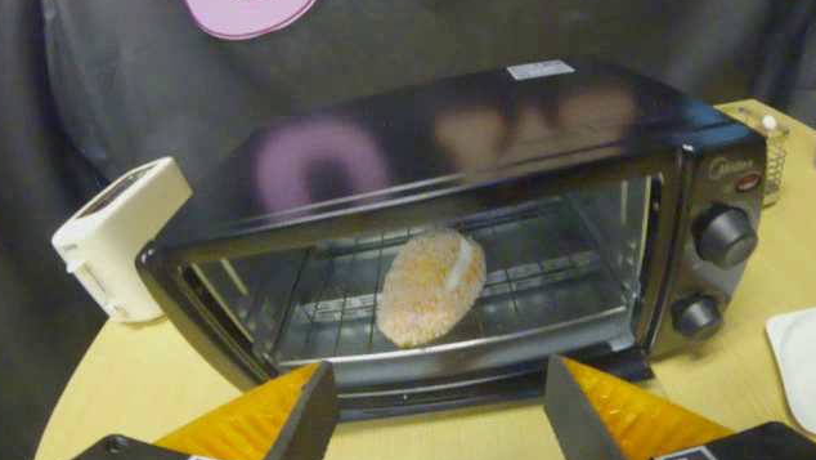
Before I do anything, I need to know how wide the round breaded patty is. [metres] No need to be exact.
0.06 meters.
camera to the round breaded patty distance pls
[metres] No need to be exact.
0.24 meters.
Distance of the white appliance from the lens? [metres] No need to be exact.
0.37 meters.
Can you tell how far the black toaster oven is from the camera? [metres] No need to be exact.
0.21 meters.
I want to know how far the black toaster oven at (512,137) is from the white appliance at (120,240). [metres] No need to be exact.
0.44 meters.
